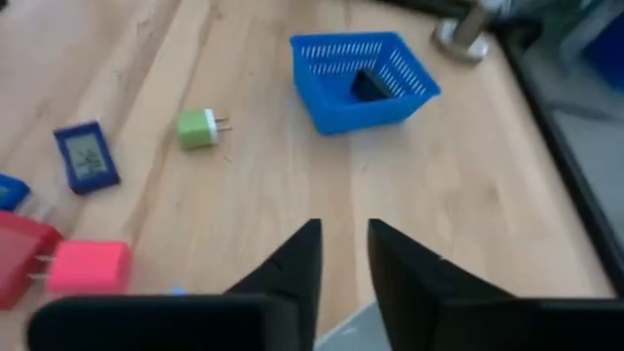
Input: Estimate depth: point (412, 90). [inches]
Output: ~16 in
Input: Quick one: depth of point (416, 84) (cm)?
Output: ~39 cm
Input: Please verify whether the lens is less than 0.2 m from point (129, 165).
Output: No
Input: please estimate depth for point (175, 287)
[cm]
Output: ~24 cm
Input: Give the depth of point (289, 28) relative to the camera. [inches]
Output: ~18 in
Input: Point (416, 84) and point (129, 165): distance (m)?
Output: ~0.33 m
